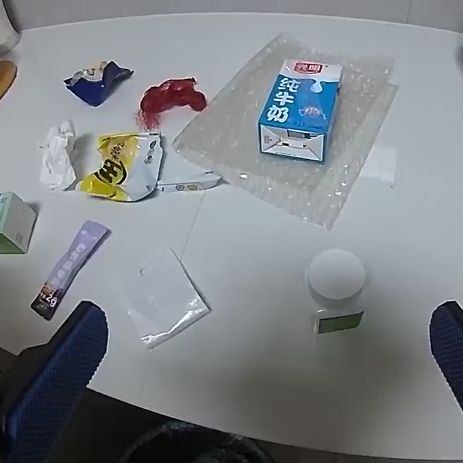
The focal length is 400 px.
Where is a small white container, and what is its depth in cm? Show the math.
Position in the image: (336, 276)
Edges: (308, 294), (364, 285)
Size in pixels = √((364 − 308)² + (294 − 285)²) = 57 px
Physical size ≈ 3.5 cm
Depth = focal length × physical size ÷ size in pixels = 400 × 3.5 ÷ 57 = 24.6 cm
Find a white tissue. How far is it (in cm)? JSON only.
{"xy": [58, 173], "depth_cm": 39.5}
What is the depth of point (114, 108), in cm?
46.9
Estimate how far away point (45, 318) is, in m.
0.308
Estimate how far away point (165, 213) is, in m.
0.367
